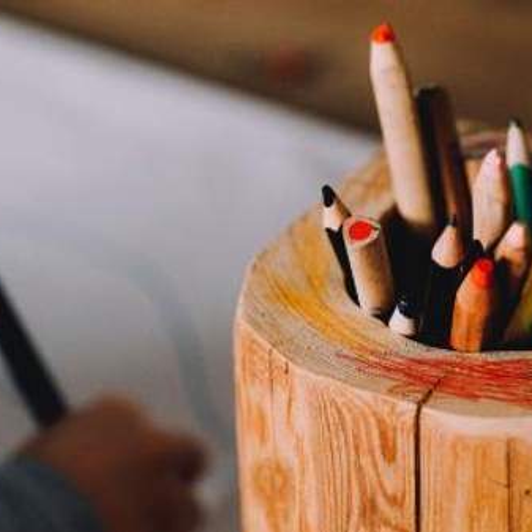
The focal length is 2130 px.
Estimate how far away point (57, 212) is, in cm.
124.7
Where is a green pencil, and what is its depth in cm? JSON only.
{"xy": [521, 177], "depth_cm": 72.3}
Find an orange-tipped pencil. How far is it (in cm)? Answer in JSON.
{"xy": [401, 136], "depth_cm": 71.2}
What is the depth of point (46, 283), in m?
1.172
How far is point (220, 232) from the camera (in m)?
1.190
